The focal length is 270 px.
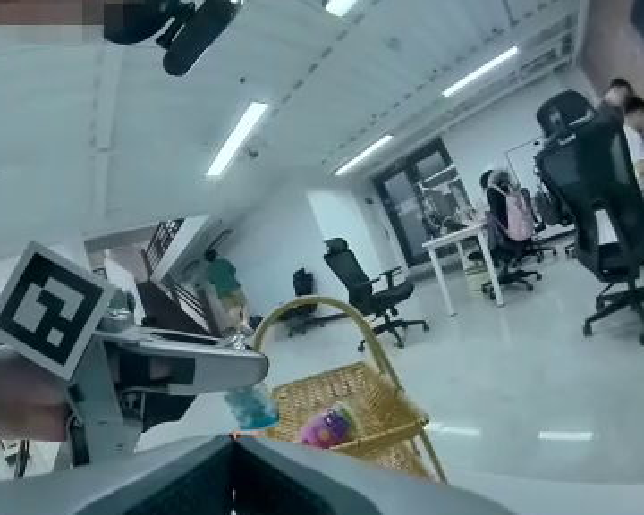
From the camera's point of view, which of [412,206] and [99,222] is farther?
[412,206]

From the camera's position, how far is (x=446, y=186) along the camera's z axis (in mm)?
5580

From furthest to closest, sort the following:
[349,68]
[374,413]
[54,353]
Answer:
[349,68] → [374,413] → [54,353]

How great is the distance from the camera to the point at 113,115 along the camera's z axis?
1757 millimetres

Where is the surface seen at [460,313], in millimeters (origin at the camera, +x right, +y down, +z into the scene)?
(1392, 511, 2660)

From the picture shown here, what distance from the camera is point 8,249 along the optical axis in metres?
2.012

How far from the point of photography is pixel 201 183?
3.884m

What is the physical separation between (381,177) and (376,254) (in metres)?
1.778

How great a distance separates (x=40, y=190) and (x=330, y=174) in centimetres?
485.6

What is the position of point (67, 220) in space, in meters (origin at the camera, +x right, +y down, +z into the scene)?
(-3.436, -0.683, 2.700)

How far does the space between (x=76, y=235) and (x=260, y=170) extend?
3.078 metres

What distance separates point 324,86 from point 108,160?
8.516 ft

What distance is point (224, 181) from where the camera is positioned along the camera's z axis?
4219 mm

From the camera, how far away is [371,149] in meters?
4.401

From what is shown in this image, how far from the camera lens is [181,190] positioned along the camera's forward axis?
377.7cm

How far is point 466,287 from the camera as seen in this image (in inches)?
144.59

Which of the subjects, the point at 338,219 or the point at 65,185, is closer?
the point at 65,185

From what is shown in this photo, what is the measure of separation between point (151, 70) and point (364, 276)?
272.5 cm

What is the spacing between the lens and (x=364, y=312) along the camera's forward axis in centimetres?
255.8

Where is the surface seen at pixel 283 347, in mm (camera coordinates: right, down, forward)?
(-534, 1339, 3856)

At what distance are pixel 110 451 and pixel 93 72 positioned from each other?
8.458ft

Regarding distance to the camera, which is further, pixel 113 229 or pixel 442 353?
pixel 113 229

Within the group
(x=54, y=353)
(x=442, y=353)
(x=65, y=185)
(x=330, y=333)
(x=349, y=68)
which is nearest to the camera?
(x=54, y=353)
